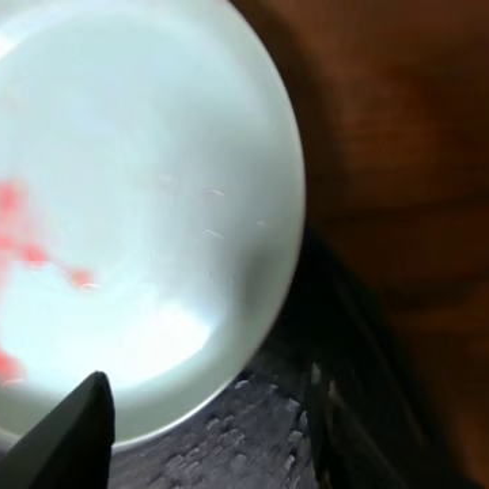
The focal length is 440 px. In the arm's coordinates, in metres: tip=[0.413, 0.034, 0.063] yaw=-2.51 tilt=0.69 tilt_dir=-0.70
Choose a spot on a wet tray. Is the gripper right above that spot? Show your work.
Wet tray: pixel (230, 435)
Going straight down, the gripper lands at: (233, 383)
Error right in the picture ≈ -0.002 m
Error up in the picture ≈ -0.017 m
Picture right, in the arm's axes = (cos(yaw), sin(yaw)) = (cos(-2.51), sin(-2.51)) = (-0.807, -0.590)
Picture up, in the arm's axes = (-sin(yaw), cos(yaw)) = (0.590, -0.807)
Move = error right × picture right + error up × picture up = -0.002 × (-0.807, -0.590) + (-0.017) × (0.590, -0.807) = (-0.008, 0.015) m
Goal = tip + move = (0.413, 0.034) + (-0.008, 0.015) = (0.405, 0.049) m
Distance to move = √((-0.008)² + 0.015²) = 0.017 m
Lined up (within 0.02 m)? 0.017 < 0.02, so yes
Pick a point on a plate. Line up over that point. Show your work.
Plate: pixel (74, 204)
Going straight down, the gripper lands at: (233, 383)
Error right in the picture ≈ -0.060 m
Error up in the picture ≈ 0.066 m
Picture right, in the arm's axes = (cos(yaw), sin(yaw)) = (cos(-2.51), sin(-2.51)) = (-0.807, -0.590)
Picture up, in the arm's axes = (-sin(yaw), cos(yaw)) = (0.590, -0.807)
Move = error right × picture right + error up × picture up = -0.060 × (-0.807, -0.590) + 0.066 × (0.590, -0.807) = (0.087, -0.018) m
Goal = tip + move = (0.413, 0.034) + (0.087, -0.018) = (0.500, 0.016) m
Distance to move = √(0.087² + (-0.018)²) = 0.089 m
Lined up to begin with (within 0.02 m)? 0.089 ≥ 0.02, so no
